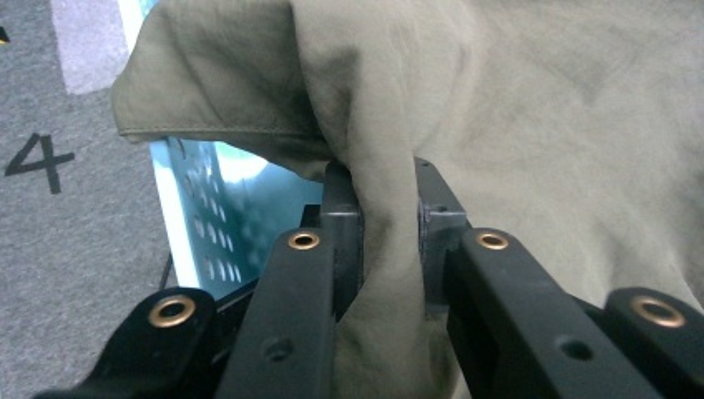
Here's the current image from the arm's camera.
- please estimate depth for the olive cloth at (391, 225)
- 8.4 cm.
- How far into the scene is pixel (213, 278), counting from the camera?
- 13.7 cm.
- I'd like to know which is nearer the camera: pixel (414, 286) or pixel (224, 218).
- Pixel (414, 286).
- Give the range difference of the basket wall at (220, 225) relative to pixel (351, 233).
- 8.4 cm.
